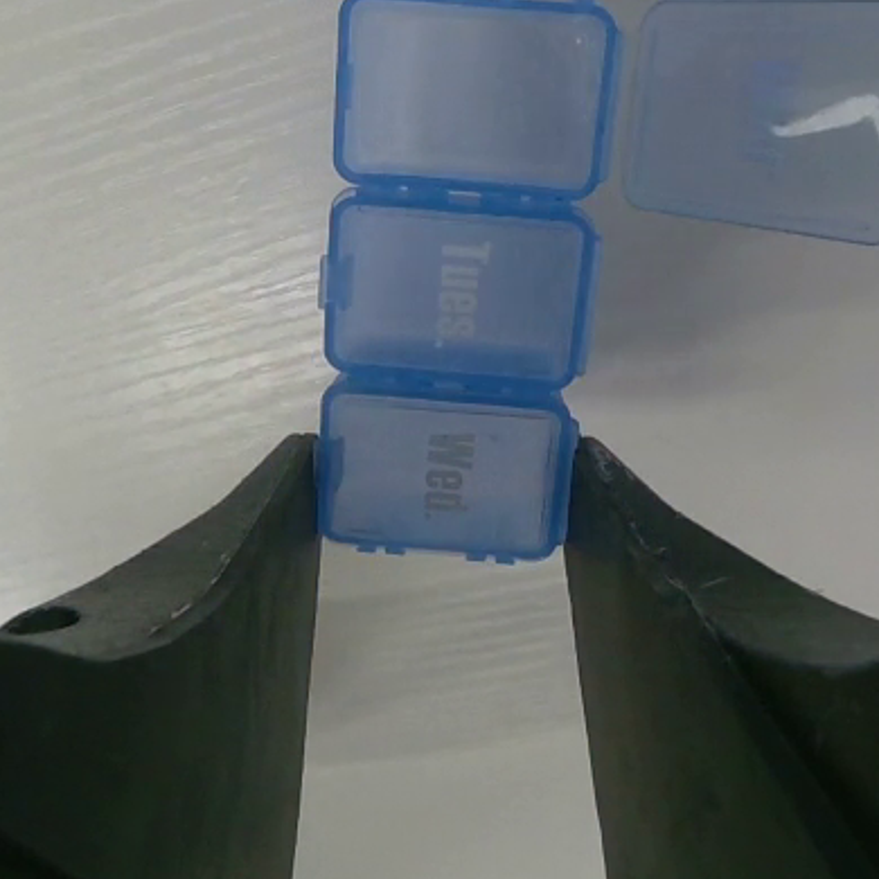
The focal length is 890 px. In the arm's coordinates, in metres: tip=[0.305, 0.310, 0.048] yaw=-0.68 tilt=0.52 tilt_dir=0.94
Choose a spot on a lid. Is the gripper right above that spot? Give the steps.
Lid: pixel (433, 472)
Going straight down, the gripper lands at: (445, 454)
Gap right in the picture ≈ -0.001 m
Gap up in the picture ≈ 0.002 m
Picture right, in the arm's axes = (cos(yaw), sin(yaw)) = (cos(-0.68), sin(-0.68)) = (0.778, -0.629)
Picture up, in the arm's axes = (-sin(yaw), cos(yaw)) = (0.629, 0.778)
Move = gap right × picture right + gap up × picture up = -0.001 × (0.778, -0.629) + 0.002 × (0.629, 0.778) = (0.000, 0.002) m
Target = tip + move = (0.305, 0.310) + (0.000, 0.002) = (0.305, 0.312) m
Length of the move = √(0.000² + 0.002²) = 0.002 m
Lined up (within 0.02 m)? 0.002 < 0.02, so yes
